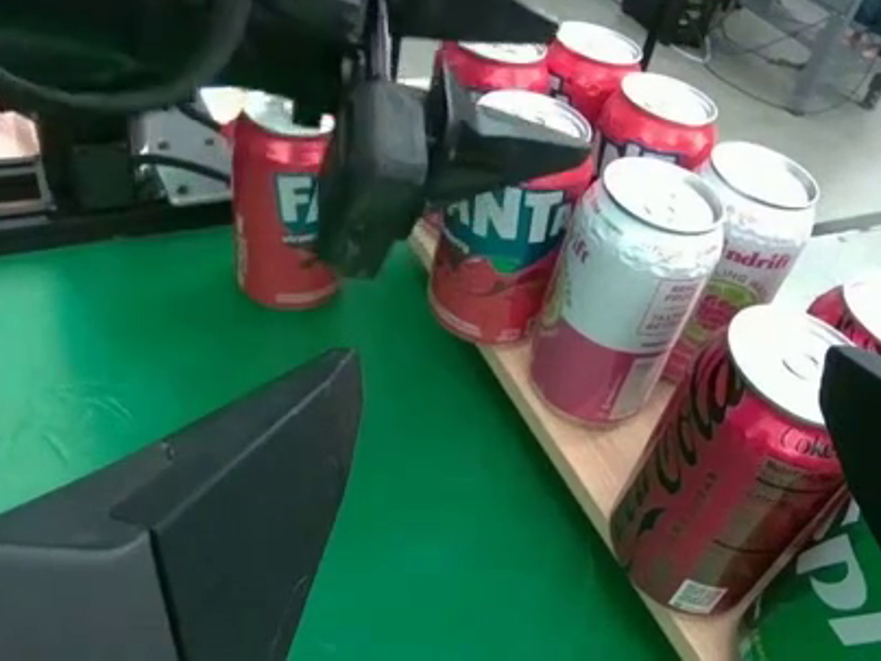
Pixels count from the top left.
Range to the silver-and-red can near <735, 476> (cm)? Answer in JSON.
Answer: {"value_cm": 23.2}
Hey, is the red can near <280, 147> within 13 cm of your fingertips right now? Answer in JSON.
Answer: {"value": false}
In the wrist cam view, is the silver-and-red can near <735, 476> up or down from where the gripper points, and by how much (cm)? Answer in JSON. Use signs: + is up.
Answer: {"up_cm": -9.1}
Which direction, left or right, aligns the end effector with the silver-and-red can near <735, 476>? Answer in JSON.
Answer: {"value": "right"}
